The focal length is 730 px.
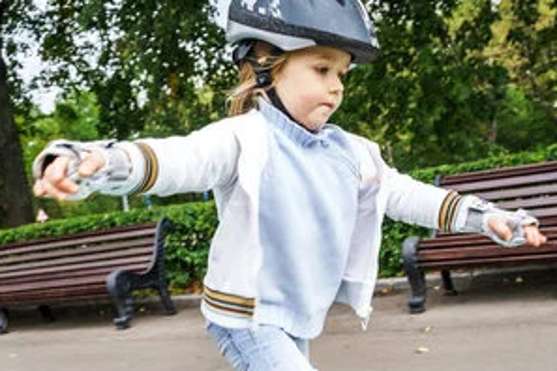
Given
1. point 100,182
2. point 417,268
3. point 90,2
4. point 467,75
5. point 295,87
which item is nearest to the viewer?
point 100,182

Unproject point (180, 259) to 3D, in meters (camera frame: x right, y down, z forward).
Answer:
(-1.26, 0.97, 9.65)

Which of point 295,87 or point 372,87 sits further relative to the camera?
point 372,87

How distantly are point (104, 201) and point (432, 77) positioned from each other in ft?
132

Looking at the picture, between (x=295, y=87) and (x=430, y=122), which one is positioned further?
(x=430, y=122)

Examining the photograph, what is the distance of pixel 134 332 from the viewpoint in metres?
7.71

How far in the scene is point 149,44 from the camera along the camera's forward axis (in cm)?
1200

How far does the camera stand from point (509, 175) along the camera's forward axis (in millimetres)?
7007

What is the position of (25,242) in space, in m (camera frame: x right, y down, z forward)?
(-3.47, 0.81, 10.41)

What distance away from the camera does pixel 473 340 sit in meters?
5.21

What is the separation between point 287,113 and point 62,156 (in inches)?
27.8

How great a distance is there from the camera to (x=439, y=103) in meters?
14.3

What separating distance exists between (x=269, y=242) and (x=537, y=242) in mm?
903

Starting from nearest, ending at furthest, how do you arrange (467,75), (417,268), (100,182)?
(100,182) < (417,268) < (467,75)

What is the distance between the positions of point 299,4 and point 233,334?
96 centimetres

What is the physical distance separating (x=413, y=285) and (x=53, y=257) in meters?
5.24

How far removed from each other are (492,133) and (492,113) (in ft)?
62.6

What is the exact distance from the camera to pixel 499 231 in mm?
2355

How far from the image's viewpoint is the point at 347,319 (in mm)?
6924

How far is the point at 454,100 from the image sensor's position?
1413 cm

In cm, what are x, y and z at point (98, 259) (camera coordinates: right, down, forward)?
(-217, 91, 906)

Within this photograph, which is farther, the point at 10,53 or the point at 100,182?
the point at 10,53

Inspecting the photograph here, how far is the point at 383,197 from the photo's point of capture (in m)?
2.44
